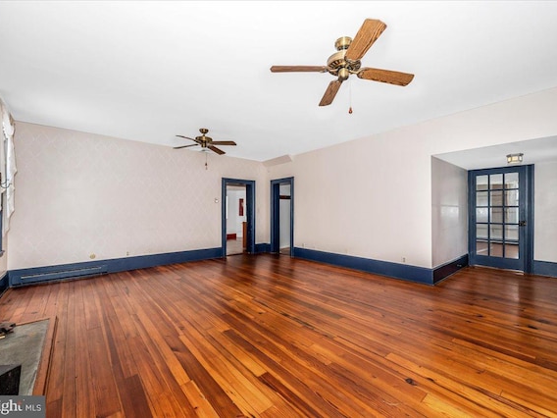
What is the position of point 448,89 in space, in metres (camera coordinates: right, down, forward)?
(2.18, -1.52, 3.06)

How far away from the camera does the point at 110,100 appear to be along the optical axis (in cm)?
362

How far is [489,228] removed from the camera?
532cm

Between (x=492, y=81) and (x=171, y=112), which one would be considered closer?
(x=492, y=81)

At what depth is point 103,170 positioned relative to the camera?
5.26 m

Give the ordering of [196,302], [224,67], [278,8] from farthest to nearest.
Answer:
[196,302] > [224,67] > [278,8]

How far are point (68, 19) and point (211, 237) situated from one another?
5157mm

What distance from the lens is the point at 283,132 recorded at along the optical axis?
4.94m

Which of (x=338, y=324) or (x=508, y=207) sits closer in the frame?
(x=338, y=324)

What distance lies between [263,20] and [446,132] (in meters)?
3.45

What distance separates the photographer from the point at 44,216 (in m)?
4.72

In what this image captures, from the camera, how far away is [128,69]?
9.16 feet

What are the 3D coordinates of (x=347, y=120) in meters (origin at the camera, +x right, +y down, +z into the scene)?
(1.19, -1.51, 4.18)

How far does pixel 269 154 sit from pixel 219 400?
581 cm

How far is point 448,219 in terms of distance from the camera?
473 cm

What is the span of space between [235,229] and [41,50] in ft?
31.7

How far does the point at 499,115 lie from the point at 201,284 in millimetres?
5293

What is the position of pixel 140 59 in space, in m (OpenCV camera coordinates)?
(-1.39, -1.52, 2.60)

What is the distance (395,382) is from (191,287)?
3285mm

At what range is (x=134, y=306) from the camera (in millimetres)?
3410

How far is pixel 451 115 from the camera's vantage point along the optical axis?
386 centimetres

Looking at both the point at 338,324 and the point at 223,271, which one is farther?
the point at 223,271

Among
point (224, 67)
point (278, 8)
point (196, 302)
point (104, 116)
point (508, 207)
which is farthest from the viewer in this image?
point (508, 207)
